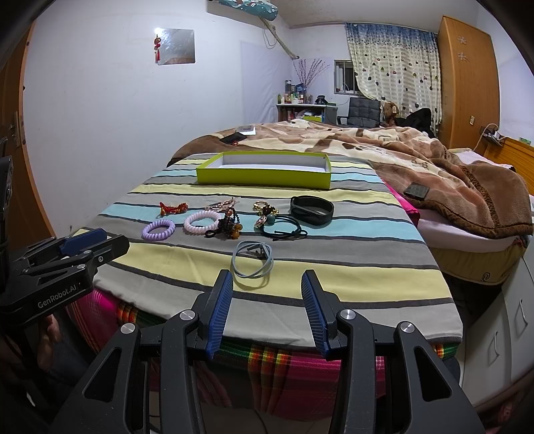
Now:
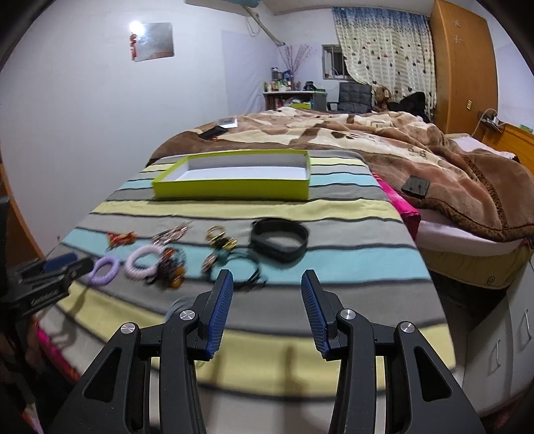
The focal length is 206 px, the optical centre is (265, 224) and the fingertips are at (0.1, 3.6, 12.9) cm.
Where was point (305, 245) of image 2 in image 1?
[331, 214]
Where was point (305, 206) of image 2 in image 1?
[327, 192]
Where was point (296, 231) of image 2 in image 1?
[324, 206]
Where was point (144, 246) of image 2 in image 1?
[199, 212]
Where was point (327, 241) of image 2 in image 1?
[346, 214]
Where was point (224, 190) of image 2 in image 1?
[261, 178]
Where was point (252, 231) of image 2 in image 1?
[291, 204]
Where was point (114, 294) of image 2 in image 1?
[175, 244]
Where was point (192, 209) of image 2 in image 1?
[236, 190]
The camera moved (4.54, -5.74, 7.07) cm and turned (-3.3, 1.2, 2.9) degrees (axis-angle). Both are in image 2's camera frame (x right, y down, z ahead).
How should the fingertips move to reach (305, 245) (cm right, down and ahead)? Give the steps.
In image 1: (331, 214)
Lens distortion: small
Without the rotation = (331, 214) rotated by (3.3, -1.2, -2.9) degrees = (326, 199)
Disparity in y = 199 - 245 = -46 px
Pixels from centre = 199 - 224 = -25 px
Depth = (focal length * move down - pixels from centre * move ahead) / disparity = (206 * (-5.74) - (-25) * 7.07) / (-46) = (-1182.44 - (-176.75)) / (-46) = -1005.69 / (-46) = 21.9 cm
Right of the camera = (x - centre x) * depth / focal length = (305 - 265) * 21.9 / 206 = 4.3 cm
Down from the camera = (y - centre y) * depth / focal length = (245 - 224) * 21.9 / 206 = 2.2 cm
Offset = (right, down, depth) - fingertips = (4.3, 2.2, 21.9) - (0.1, 3.6, 12.9) = (4.2, -1.4, 9.0) cm
Between the fingers? no
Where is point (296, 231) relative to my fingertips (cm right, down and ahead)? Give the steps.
In image 1: (324, 206)
Lens distortion: small
Without the rotation = (324, 206) rotated by (3.3, -1.2, -2.9) degrees = (318, 191)
Disparity in y = 191 - 231 = -40 px
Pixels from centre = 191 - 224 = -33 px
Depth = (focal length * move down - pixels from centre * move ahead) / disparity = (206 * (-5.74) - (-33) * 7.07) / (-40) = (-1182.44 - (-233.31)) / (-40) = -949.13 / (-40) = 23.7 cm
Right of the camera = (x - centre x) * depth / focal length = (296 - 265) * 23.7 / 206 = 3.6 cm
Down from the camera = (y - centre y) * depth / focal length = (231 - 224) * 23.7 / 206 = 0.8 cm
Offset = (right, down, depth) - fingertips = (3.6, 0.8, 23.7) - (0.1, 3.6, 12.9) = (3.5, -2.8, 10.8) cm
Between the fingers? no
